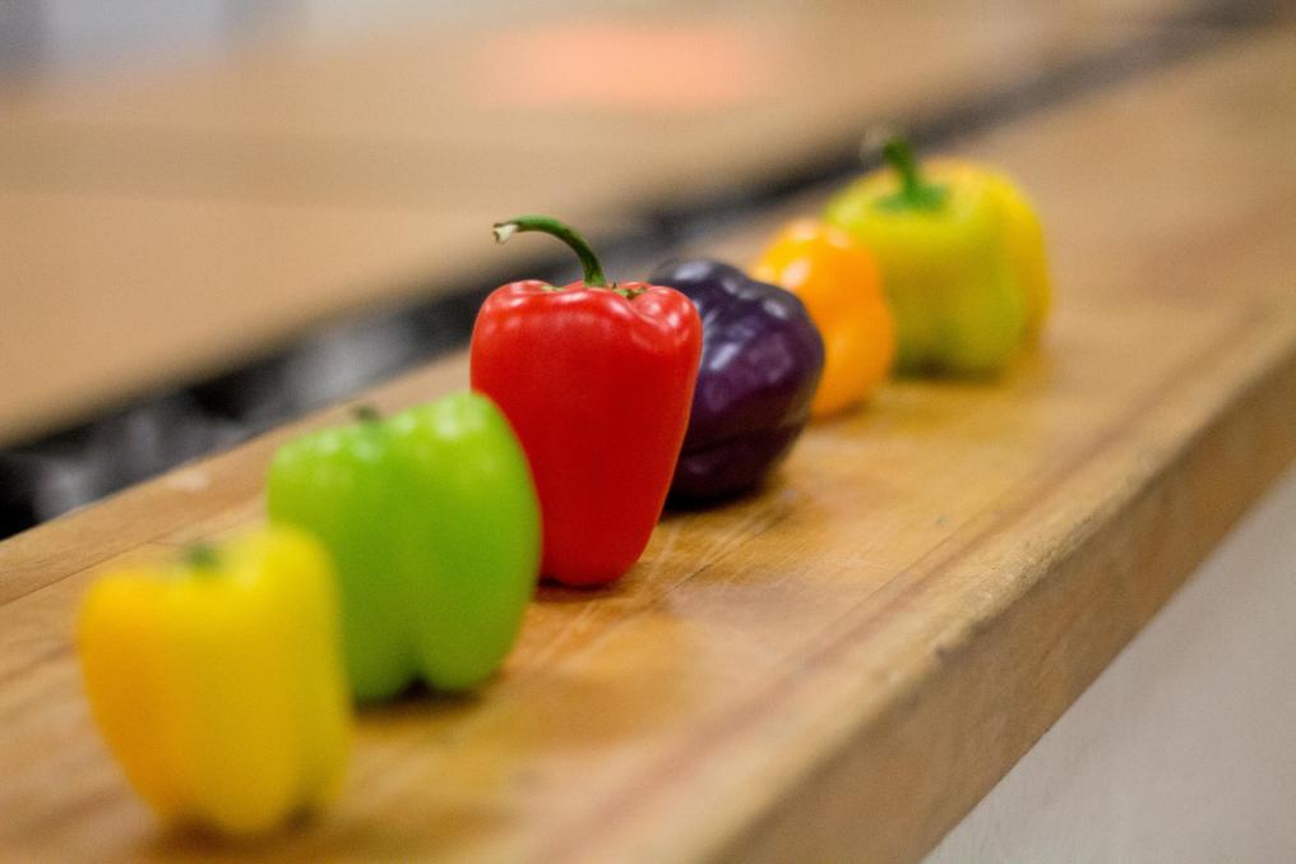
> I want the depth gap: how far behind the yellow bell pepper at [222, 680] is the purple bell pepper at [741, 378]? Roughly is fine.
10 inches
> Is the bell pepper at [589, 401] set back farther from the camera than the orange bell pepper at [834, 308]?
Nope
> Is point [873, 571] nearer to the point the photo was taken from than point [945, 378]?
Yep
